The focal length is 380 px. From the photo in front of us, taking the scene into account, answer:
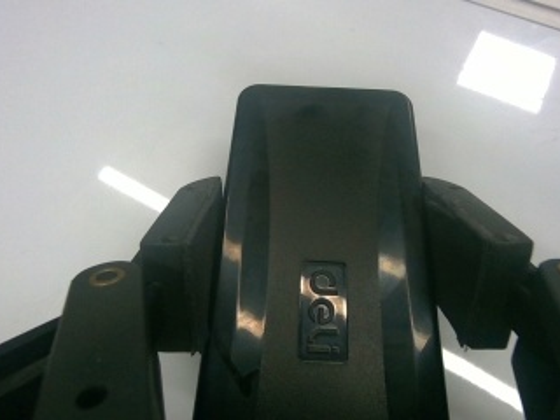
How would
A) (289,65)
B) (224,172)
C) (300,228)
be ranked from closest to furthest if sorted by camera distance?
(300,228) < (224,172) < (289,65)

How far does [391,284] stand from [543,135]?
0.102 m

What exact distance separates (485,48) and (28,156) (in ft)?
0.590

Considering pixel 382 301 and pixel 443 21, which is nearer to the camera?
pixel 382 301

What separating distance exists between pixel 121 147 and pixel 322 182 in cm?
8.0

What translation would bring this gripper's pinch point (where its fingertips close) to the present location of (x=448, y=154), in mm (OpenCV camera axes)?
(47, -26, 20)

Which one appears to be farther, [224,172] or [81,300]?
[224,172]

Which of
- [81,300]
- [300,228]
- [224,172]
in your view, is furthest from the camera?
[224,172]

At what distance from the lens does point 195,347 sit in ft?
0.244

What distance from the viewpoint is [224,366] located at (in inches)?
2.87

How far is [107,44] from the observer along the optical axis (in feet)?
0.513

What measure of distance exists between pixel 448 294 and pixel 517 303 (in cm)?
1.3

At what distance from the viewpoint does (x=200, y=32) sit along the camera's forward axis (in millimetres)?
159

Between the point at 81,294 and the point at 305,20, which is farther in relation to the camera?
the point at 305,20

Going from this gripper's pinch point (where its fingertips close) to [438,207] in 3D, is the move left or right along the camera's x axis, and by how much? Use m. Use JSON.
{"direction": "right", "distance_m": 0.023}

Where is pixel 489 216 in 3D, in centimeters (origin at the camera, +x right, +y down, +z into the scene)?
(4.3, 0.1, 7.6)

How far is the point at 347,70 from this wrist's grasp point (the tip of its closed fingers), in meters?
0.073

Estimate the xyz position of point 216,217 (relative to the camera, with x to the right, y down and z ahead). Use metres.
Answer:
(-0.015, 0.002, 0.089)

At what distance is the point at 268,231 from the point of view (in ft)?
0.278

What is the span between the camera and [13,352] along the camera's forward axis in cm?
6.3

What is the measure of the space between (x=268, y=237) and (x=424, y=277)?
3.5 cm

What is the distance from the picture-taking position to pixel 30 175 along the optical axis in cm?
12.9

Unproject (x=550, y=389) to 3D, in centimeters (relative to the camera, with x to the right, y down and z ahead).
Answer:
(4.3, 2.9, 5.9)

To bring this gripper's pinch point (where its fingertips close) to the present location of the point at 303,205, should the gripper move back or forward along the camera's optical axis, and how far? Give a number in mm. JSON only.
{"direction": "back", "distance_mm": 24}

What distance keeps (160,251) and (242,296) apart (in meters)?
0.020

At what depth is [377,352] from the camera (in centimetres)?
7.2

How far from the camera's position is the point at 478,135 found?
0.442 feet
